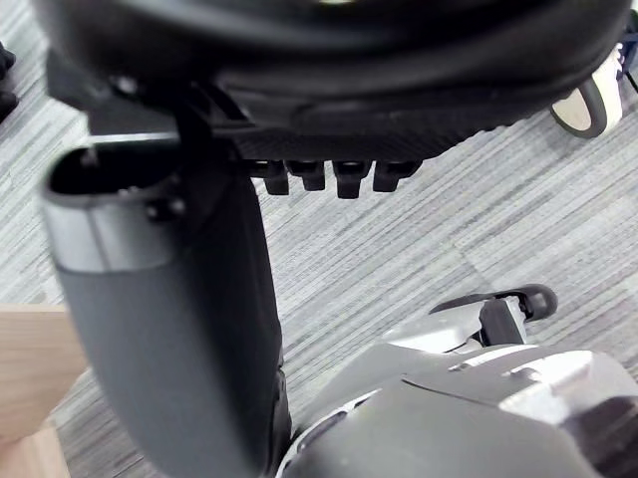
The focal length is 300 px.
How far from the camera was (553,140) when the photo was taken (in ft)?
1.791

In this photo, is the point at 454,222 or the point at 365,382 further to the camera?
the point at 454,222

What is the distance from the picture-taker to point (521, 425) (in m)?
0.073

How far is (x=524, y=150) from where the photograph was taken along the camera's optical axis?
0.557 m

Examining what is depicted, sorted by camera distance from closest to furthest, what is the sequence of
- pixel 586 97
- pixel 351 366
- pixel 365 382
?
1. pixel 365 382
2. pixel 351 366
3. pixel 586 97

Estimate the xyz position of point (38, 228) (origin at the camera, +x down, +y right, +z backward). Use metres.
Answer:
(-0.032, -0.825, -0.870)

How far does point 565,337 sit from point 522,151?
0.332 metres

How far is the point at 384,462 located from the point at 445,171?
1.942ft

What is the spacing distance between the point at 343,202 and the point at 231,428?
0.593 m

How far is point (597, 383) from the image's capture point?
9.4 cm

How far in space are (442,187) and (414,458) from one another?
1.890 ft

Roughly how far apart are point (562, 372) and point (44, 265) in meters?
1.138

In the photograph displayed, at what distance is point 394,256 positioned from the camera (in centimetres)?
59.5

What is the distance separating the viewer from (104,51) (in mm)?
42

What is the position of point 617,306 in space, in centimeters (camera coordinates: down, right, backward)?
(11.0, 48.2, -48.9)

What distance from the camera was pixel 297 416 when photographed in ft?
0.322

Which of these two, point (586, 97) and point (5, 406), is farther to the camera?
point (5, 406)

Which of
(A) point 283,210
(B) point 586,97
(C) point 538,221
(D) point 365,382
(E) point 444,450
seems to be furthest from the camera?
(A) point 283,210

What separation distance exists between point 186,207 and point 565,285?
641 millimetres

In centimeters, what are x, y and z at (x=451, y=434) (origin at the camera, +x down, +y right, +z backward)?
(4.9, 3.2, -7.5)

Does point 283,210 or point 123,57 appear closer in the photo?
point 123,57

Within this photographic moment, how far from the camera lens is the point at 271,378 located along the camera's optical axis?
0.236 feet

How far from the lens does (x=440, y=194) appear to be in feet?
1.924
